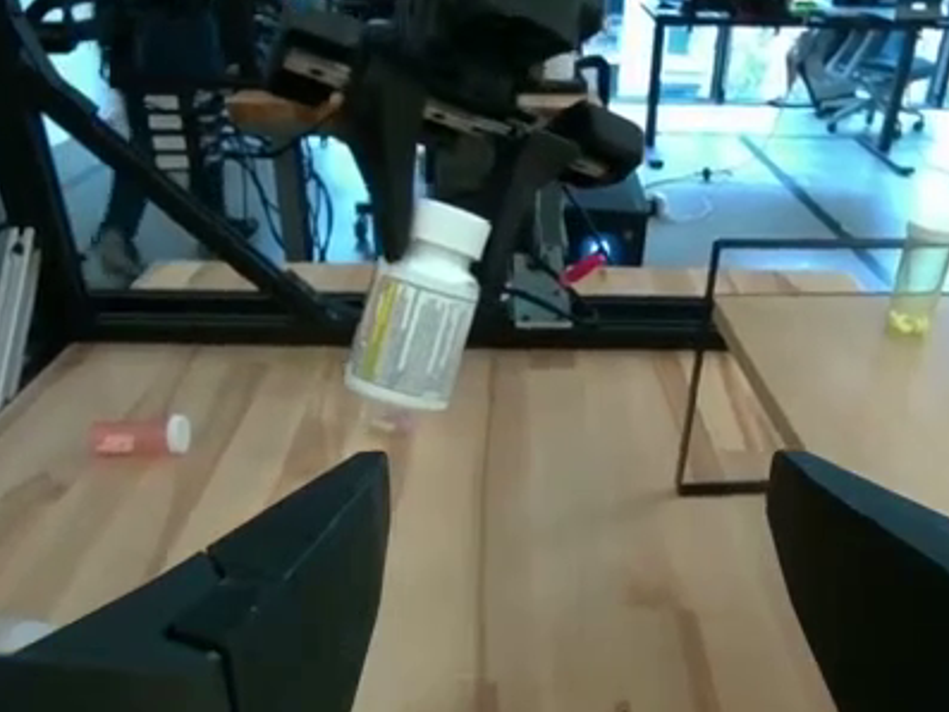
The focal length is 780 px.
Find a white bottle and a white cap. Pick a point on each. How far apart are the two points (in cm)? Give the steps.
White bottle: at (421, 302), depth ≈ 34.6 cm
White cap: at (448, 225), depth ≈ 34.7 cm
Offset across the image ≈ 3.6 cm
Depth offset = 34.7 − 34.6 = 0.1 cm
Distance = √(offset across the image² + depth offset²) = √(3.6² + 0.1²) = 3.6 cm
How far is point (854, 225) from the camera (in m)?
3.197
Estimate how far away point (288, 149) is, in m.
1.608
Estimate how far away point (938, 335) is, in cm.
41.0
